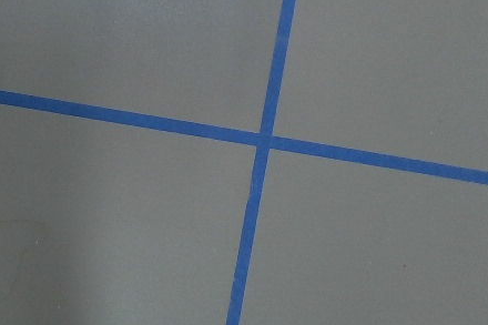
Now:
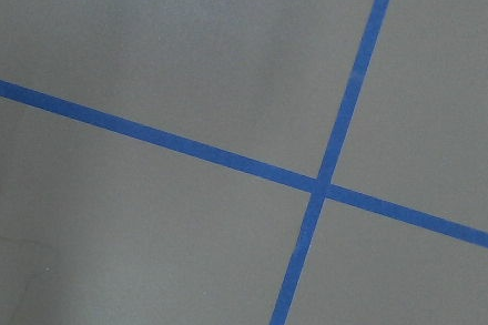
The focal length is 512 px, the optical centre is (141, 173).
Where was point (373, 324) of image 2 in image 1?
[328, 254]
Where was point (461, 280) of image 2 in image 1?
[402, 205]
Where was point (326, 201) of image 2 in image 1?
[271, 151]
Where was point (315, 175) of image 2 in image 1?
[258, 130]
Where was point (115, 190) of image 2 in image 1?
[86, 166]
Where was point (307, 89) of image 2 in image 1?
[239, 57]
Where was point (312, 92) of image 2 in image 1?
[244, 59]
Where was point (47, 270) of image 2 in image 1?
[37, 243]
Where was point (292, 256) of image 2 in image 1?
[247, 204]
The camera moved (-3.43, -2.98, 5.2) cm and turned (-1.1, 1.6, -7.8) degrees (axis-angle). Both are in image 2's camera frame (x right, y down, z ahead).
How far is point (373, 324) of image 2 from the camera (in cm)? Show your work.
Same point in image 1: (328, 254)
Lens distortion: small
With the camera's turn undone = (328, 254) rotated by (1.1, -1.6, 7.8) degrees = (300, 267)
Parallax in x = 300 - 373 = -73 px
Pixels from centre = 300 - 141 = 159 px
Depth = (focal length * move right - pixels from centre * move ahead) / parallax = (512 * (-3.43) - 159 * 5.2) / (-73) = (-1756.16 - 826.8) / (-73) = -2582.96 / (-73) = 35.4 cm
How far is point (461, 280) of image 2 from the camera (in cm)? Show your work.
Same point in image 1: (402, 205)
Lens distortion: small
With the camera's turn undone = (402, 205) rotated by (1.1, -1.6, 7.8) degrees = (378, 228)
Parallax in x = 378 - 461 = -83 px
Pixels from centre = 378 - 141 = 237 px
Depth = (focal length * move right - pixels from centre * move ahead) / parallax = (512 * (-3.43) - 237 * 5.2) / (-83) = (-1756.16 - 1232.4) / (-83) = -2988.56 / (-83) = 36.0 cm
